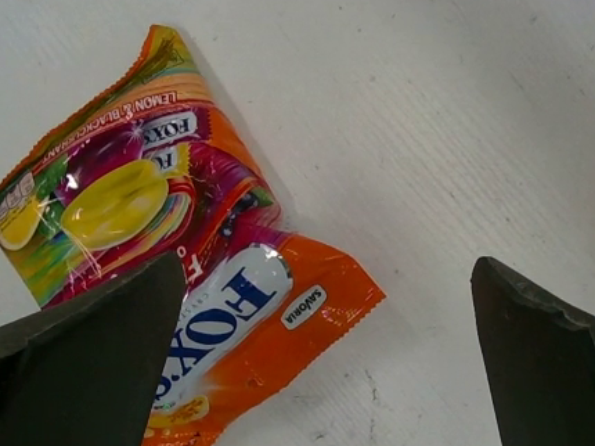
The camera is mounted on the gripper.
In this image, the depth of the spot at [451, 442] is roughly 0.260 m.
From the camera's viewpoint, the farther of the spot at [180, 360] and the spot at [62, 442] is the spot at [180, 360].
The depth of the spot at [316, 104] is 0.258 m.
